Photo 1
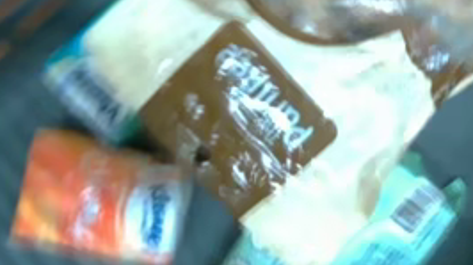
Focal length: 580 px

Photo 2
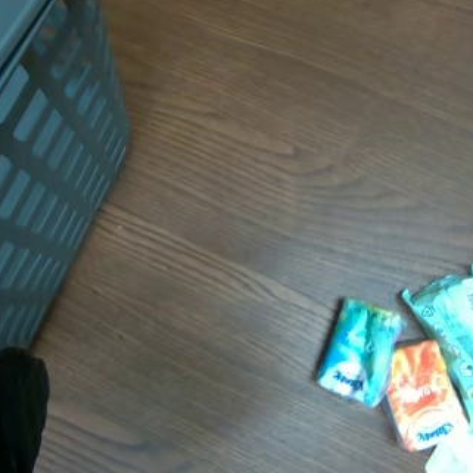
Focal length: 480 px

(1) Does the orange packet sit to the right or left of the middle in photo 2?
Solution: right
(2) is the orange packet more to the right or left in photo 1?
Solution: left
